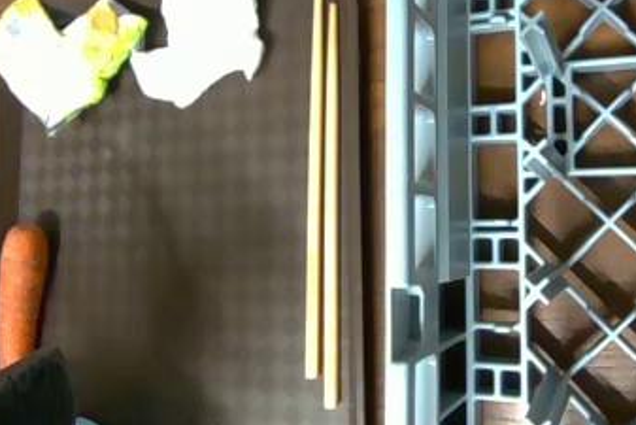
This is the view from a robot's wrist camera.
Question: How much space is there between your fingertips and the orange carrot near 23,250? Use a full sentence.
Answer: The straight-line distance between the gripper tips and the orange carrot near 23,250 is 0.42 meters.

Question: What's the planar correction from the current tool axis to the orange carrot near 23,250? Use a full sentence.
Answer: To line the gripper up with the orange carrot near 23,250 in its own frame, it should move 0.26 meters to the left and 0.15 meters down.

